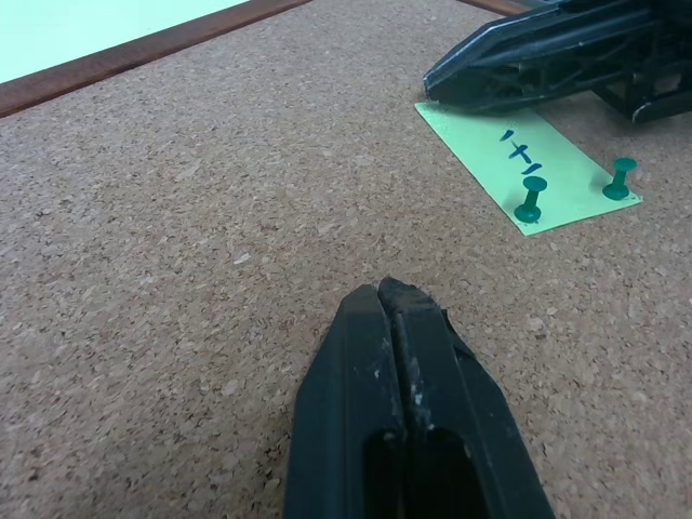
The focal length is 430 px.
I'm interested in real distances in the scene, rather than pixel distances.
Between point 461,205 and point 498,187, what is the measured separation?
0.69 inches

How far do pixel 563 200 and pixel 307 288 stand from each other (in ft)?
0.296

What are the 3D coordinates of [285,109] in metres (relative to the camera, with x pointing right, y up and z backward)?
(-0.023, 0.058, -0.163)

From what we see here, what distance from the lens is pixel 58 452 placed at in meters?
0.081

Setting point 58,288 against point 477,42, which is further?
point 477,42

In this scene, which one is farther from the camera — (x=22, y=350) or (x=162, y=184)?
(x=162, y=184)

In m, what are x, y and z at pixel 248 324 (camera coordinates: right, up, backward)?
(-0.023, -0.015, -0.101)

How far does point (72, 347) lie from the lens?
95 mm

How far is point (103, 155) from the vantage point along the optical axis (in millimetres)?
138

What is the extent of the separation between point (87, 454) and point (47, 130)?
118 mm

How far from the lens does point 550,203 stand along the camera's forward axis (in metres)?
0.137

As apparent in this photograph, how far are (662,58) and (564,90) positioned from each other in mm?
32

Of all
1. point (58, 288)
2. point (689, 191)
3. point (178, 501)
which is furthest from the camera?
point (689, 191)

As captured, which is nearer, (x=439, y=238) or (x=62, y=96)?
(x=439, y=238)

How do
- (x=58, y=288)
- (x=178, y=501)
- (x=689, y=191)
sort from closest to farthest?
(x=178, y=501) < (x=58, y=288) < (x=689, y=191)

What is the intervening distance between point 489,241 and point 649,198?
67 millimetres

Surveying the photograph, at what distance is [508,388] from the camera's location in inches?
3.73

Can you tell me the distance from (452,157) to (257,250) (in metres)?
0.078

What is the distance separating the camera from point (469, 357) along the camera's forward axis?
7.4 cm

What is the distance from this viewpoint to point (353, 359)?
0.069m

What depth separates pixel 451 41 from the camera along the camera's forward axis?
0.708 ft

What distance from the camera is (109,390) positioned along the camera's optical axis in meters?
0.089

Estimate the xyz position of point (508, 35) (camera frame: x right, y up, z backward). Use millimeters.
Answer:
(58, 81, -150)
